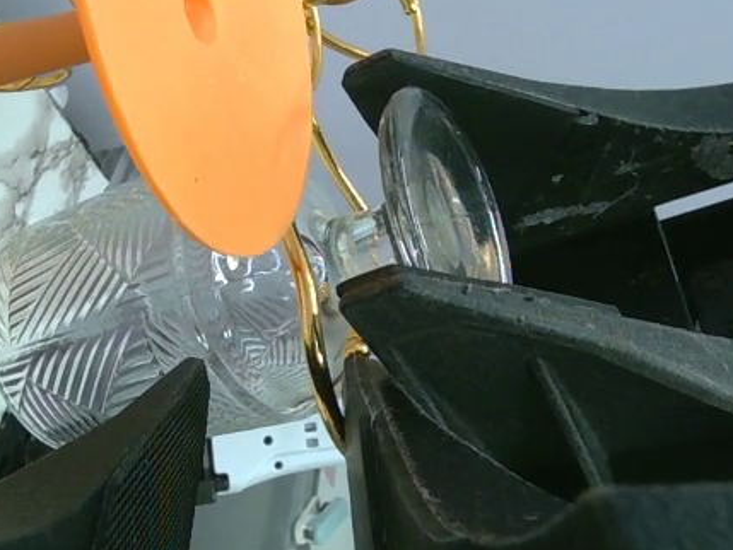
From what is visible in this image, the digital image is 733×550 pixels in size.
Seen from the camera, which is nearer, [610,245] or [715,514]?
[715,514]

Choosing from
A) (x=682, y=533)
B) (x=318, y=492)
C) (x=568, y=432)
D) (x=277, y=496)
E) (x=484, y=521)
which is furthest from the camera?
(x=318, y=492)

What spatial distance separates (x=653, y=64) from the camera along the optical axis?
1.974 ft

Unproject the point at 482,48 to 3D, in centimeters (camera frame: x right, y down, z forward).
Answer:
(9.2, -18.2, 60.3)

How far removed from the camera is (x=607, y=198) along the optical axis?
7.64 inches

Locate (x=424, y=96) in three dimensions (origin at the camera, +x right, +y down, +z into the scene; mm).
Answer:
(12, -37, 156)

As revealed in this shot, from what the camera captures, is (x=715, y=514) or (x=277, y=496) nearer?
(x=715, y=514)

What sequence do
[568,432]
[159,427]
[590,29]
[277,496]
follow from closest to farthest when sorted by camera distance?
[159,427] < [568,432] < [590,29] < [277,496]

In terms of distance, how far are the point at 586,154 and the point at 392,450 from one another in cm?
11.2

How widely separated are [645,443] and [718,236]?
7.4cm

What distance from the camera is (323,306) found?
15.1 centimetres

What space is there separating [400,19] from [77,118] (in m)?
0.31

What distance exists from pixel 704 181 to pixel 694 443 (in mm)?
71

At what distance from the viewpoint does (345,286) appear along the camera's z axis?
4.89 inches

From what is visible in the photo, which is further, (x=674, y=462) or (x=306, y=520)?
(x=306, y=520)

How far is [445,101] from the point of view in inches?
6.49

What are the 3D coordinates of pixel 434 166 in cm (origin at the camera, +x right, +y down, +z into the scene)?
(1.3, -2.2, 14.9)

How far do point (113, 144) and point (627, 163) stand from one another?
0.60 metres

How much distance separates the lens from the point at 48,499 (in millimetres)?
75

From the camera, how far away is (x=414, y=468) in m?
0.09

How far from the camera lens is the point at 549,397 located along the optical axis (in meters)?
0.14

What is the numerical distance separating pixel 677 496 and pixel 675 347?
10.5cm

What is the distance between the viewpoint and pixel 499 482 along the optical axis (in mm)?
84
